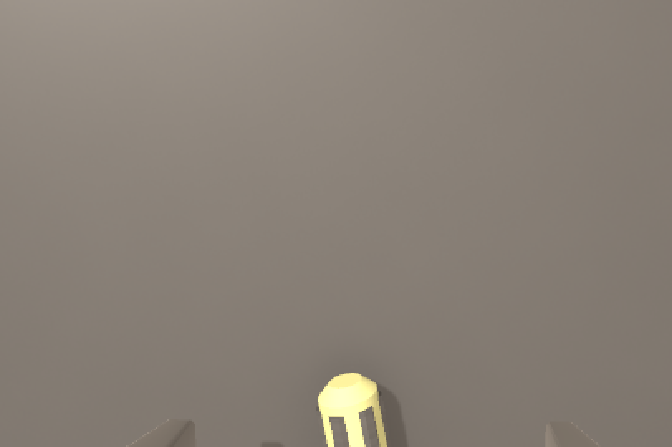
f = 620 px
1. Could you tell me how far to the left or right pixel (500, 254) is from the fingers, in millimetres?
29 millimetres right
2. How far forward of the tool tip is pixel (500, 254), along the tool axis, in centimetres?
Roughly 3 centimetres
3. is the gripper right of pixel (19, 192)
Yes
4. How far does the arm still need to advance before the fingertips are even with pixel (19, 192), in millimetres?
Roughly 21 millimetres
